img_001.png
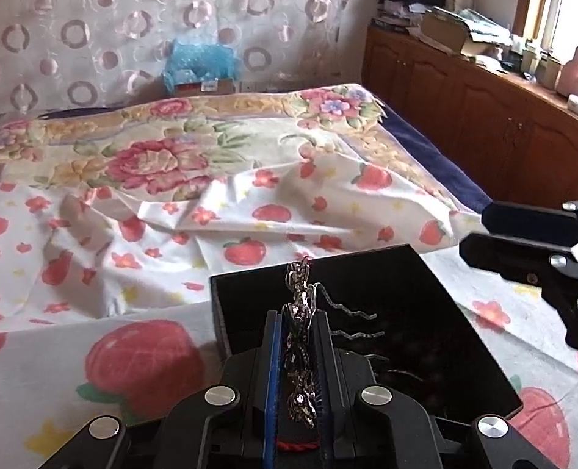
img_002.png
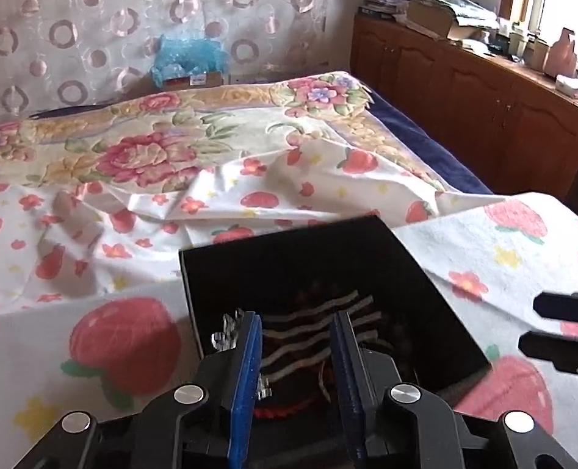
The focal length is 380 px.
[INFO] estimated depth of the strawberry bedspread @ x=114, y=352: 0.21 metres
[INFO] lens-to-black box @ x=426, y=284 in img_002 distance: 0.20 metres
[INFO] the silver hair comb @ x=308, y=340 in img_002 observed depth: 0.21 metres
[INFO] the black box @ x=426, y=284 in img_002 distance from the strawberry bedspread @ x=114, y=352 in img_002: 0.19 metres
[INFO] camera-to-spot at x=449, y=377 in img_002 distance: 0.18 metres
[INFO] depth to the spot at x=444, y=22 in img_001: 1.43 metres
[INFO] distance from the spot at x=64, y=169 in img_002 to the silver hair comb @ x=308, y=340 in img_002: 0.91 metres
